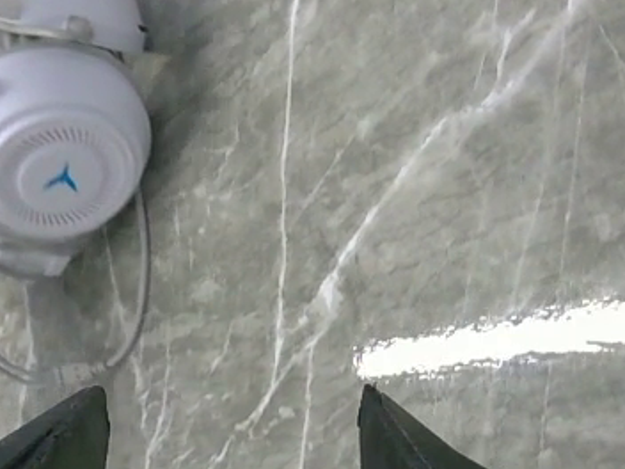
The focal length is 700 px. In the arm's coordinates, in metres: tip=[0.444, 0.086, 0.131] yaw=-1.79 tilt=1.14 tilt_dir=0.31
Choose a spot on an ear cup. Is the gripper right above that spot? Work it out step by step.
Ear cup: at (41, 128)
Spot straight below the gripper: (508, 383)
Offset right in the picture: about -0.168 m
Offset up in the picture: about 0.105 m
Picture right, in the arm's axes = (cos(yaw), sin(yaw)) = (cos(-1.79), sin(-1.79)) = (-0.217, -0.976)
Picture up, in the arm's axes = (-sin(yaw), cos(yaw)) = (0.976, -0.217)
Move = offset right * picture right + offset up * picture up = -0.168 * (-0.217, -0.976) + 0.105 * (0.976, -0.217) = (0.139, 0.141) m
New position = tip + move = (0.444, 0.086) + (0.139, 0.141) = (0.583, 0.227) m
Distance to move = sqrt(0.139^2 + 0.141^2) = 0.198 m
Lined up (within 0.02 m)? 0.198 >= 0.02, so no
